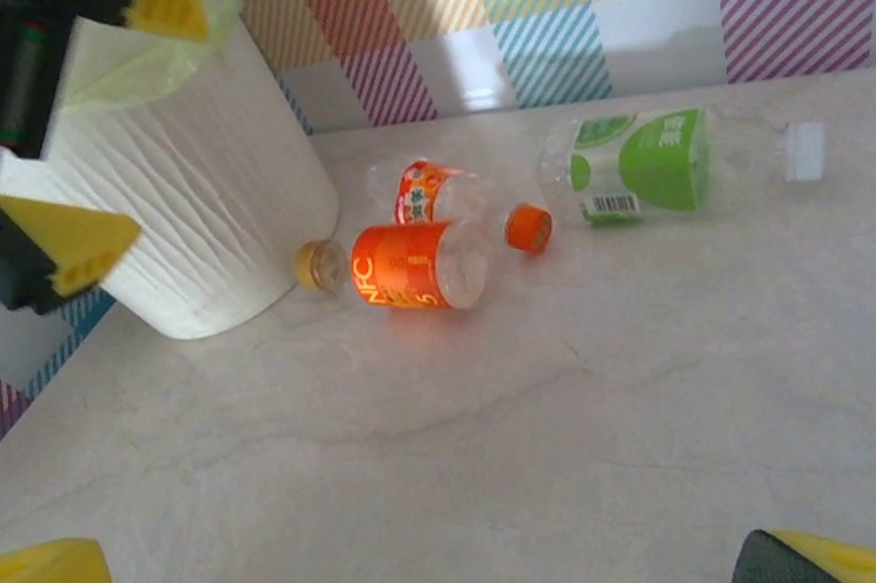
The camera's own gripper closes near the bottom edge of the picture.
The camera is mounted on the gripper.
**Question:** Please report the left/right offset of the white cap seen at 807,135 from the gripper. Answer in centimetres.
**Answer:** right: 21.6 centimetres

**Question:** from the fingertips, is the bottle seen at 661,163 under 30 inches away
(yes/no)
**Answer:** yes

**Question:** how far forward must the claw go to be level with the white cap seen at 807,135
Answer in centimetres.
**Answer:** 29.1 centimetres

